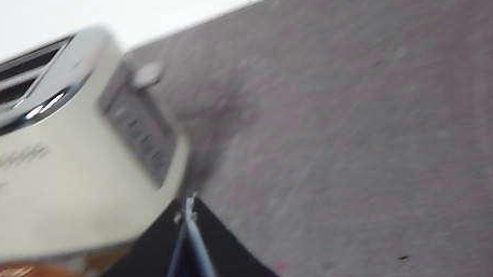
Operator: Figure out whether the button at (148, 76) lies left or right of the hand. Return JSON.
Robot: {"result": "left"}
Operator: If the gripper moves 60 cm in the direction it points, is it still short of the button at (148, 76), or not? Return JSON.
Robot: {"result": false}
